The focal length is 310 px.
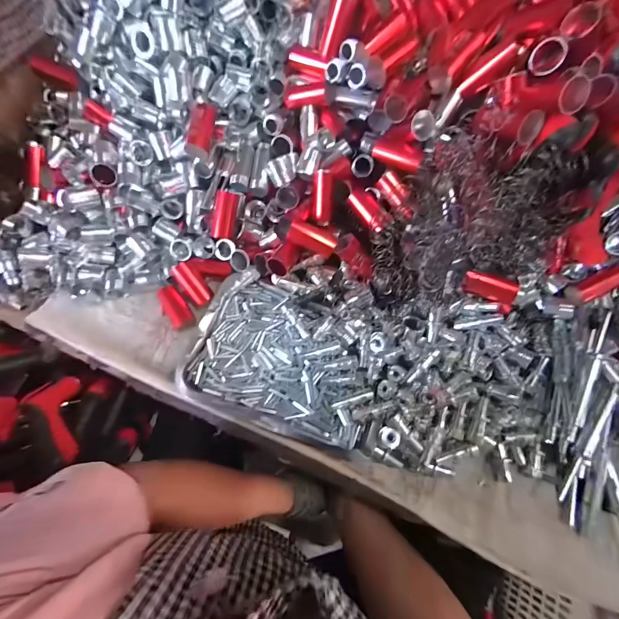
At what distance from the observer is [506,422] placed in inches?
14.31

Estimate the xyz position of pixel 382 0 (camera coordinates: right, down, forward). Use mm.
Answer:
(88, -375, 382)

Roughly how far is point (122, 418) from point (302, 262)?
1.379 ft

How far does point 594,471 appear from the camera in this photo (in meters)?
0.376

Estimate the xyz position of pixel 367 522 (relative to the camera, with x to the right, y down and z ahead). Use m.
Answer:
(0.078, 0.290, 0.426)

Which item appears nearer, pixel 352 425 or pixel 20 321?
pixel 352 425

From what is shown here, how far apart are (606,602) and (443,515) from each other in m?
0.209

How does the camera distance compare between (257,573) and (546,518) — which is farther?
(546,518)

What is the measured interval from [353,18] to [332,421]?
0.500 meters

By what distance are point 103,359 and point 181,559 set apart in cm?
27.4

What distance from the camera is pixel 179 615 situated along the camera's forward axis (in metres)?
0.193

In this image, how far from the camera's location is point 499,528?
370 mm

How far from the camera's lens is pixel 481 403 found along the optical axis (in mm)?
366

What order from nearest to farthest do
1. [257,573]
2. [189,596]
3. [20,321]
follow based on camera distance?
[189,596] < [257,573] < [20,321]

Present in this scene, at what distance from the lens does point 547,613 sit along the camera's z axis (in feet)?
2.237

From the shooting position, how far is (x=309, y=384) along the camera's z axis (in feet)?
1.296

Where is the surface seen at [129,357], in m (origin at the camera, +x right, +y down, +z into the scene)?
(-0.244, 0.065, 0.418)

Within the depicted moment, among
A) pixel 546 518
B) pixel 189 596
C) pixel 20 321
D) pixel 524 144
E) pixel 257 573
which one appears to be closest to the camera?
pixel 189 596

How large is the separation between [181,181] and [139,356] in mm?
248

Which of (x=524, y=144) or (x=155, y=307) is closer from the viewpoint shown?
(x=524, y=144)

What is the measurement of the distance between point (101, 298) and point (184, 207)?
0.174 meters

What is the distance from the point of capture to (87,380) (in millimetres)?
519

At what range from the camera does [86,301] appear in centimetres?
43.4
